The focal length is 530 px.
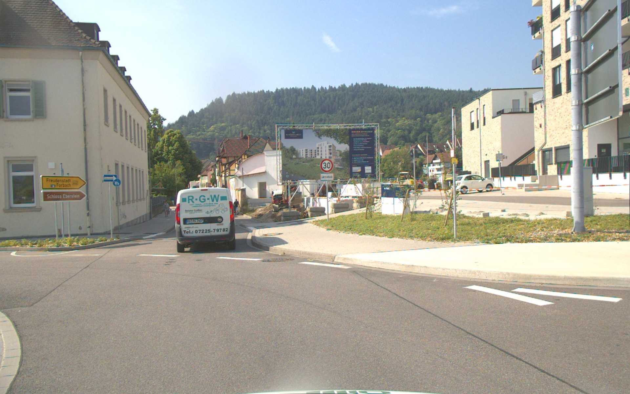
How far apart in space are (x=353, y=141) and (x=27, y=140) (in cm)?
1816

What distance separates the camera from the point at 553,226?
14312mm

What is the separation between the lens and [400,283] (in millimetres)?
9102

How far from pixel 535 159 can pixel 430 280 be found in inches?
1759

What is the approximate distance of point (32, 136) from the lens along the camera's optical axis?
25.1 metres

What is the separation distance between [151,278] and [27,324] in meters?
3.65

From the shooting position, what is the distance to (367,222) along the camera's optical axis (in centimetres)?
1908

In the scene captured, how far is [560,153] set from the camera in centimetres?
4465

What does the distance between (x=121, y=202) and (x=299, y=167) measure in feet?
35.5

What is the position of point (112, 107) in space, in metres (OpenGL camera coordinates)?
(-11.65, 4.60, -29.65)

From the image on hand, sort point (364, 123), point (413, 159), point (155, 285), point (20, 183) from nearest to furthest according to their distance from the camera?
point (155, 285), point (413, 159), point (20, 183), point (364, 123)

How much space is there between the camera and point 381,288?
8592 mm

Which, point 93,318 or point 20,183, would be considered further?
point 20,183

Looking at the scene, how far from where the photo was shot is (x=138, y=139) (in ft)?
140

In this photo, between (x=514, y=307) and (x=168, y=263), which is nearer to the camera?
(x=514, y=307)

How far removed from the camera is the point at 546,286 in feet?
26.9

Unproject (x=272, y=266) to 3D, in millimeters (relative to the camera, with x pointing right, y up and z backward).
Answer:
(-1024, -1482, -11424)

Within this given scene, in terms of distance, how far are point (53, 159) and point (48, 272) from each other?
15.8 metres

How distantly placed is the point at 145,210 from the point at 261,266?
120 feet

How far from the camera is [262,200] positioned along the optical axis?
61457 mm

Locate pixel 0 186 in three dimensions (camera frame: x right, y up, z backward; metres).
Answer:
(-14.97, 0.35, -24.82)

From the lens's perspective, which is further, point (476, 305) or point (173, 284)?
point (173, 284)

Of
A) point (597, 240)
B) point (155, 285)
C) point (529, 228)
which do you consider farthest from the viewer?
point (529, 228)
